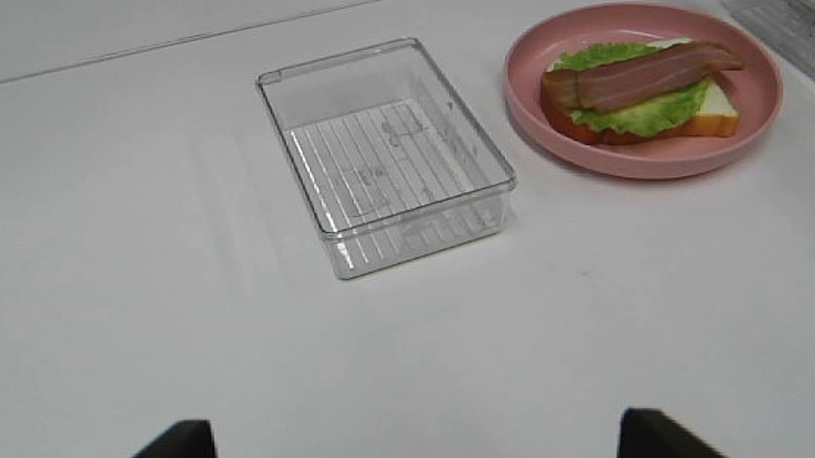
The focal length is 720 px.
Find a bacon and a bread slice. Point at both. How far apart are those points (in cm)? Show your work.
Bacon: at (617, 85), depth ≈ 55.1 cm
Bread slice: at (715, 119), depth ≈ 53.8 cm
Gap in the image plane ≈ 7.4 cm
Depth gap = 55.1 - 53.8 = 1.3 cm
Total distance = sqrt(gap in the image plane^2 + depth gap^2) = sqrt(7.4^2 + 1.3^2) = 7.5 cm
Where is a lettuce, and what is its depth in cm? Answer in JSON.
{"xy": [664, 112], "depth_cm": 53.7}
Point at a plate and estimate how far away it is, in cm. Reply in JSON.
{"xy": [755, 87], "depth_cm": 56.5}
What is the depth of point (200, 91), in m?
0.62
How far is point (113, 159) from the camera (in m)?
0.57
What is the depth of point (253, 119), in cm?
59.5
